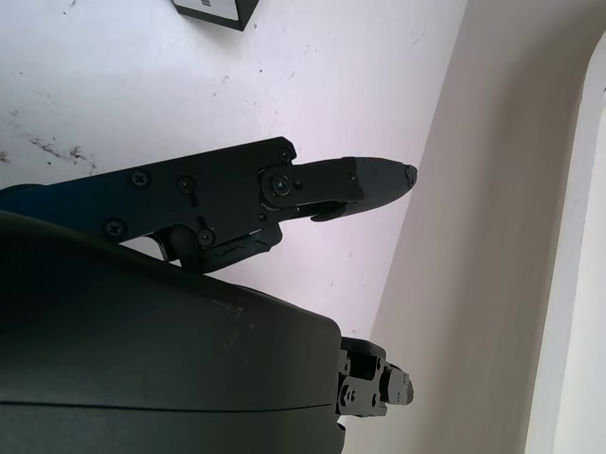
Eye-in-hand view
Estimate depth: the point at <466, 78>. The distance between the lens and the point at <466, 78> is 78.3 centimetres.
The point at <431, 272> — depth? The camera is separated from the point at <431, 272> by 65.8 centimetres.
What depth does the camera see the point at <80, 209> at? From where the picture was taken, the point at <80, 209> is about 6.5 centimetres away.
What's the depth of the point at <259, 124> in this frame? The point at <259, 124> is at a depth of 29.7 centimetres.
